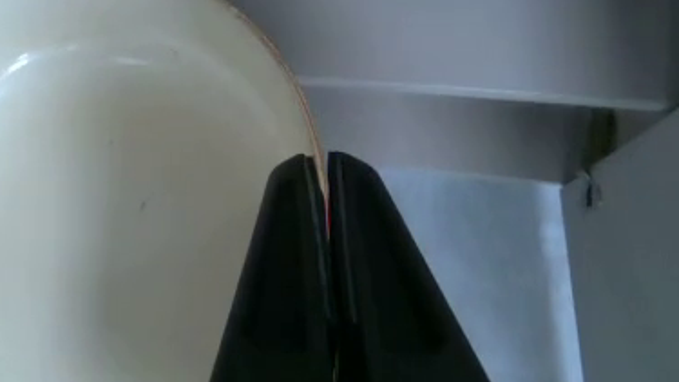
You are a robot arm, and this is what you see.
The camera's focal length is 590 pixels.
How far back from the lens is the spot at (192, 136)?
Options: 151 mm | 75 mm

151 mm

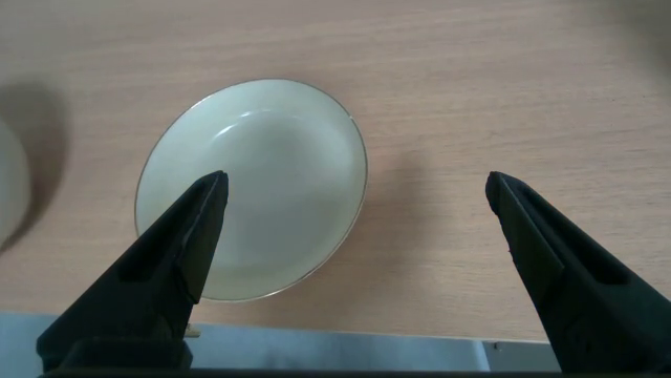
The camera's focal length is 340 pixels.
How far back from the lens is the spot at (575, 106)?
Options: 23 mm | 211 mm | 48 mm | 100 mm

211 mm

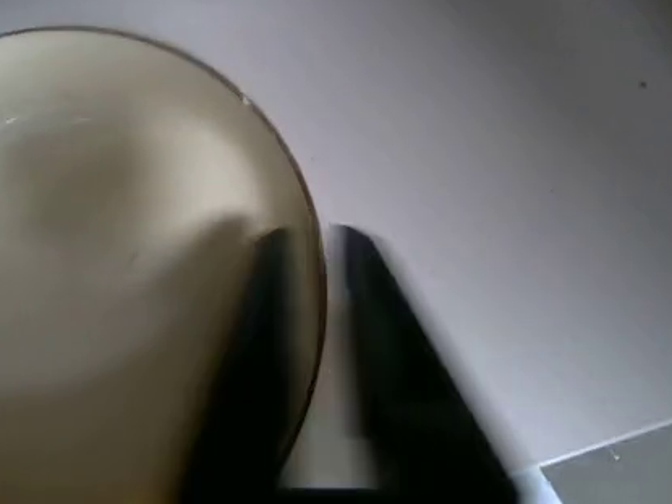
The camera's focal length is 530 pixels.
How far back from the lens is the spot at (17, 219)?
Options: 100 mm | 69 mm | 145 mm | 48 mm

145 mm

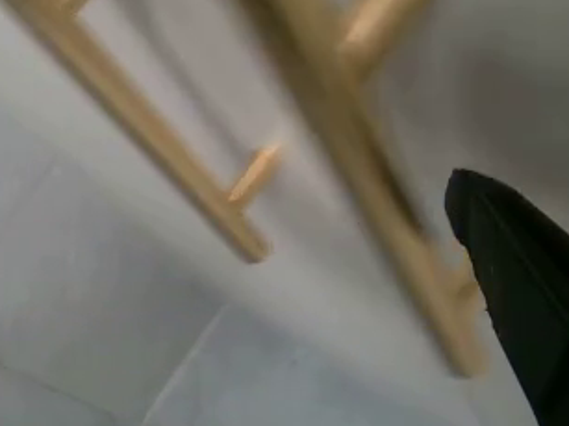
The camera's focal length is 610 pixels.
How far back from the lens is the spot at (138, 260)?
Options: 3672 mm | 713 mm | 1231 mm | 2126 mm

713 mm

